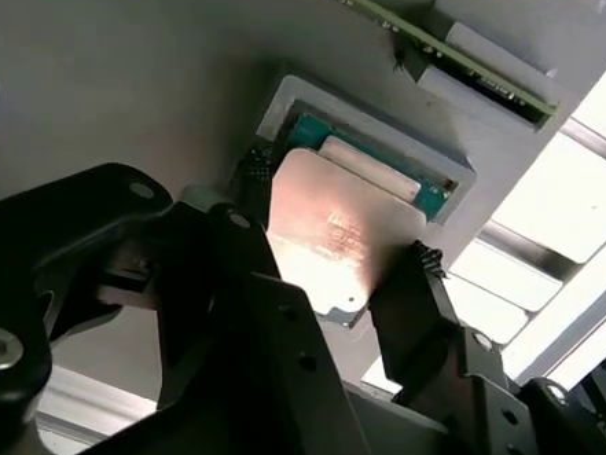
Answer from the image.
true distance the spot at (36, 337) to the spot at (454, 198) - 11.2 centimeters
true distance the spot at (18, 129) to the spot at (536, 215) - 15.7 centimeters
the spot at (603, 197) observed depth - 17.0 centimeters
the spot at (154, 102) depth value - 15.0 centimeters
